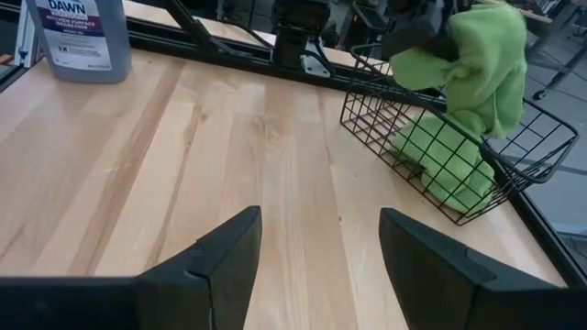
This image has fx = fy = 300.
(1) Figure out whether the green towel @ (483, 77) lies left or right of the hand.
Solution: Right.
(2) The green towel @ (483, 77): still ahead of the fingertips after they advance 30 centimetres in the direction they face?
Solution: No.
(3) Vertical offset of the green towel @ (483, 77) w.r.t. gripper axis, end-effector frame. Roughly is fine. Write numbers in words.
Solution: Three centimetres up.
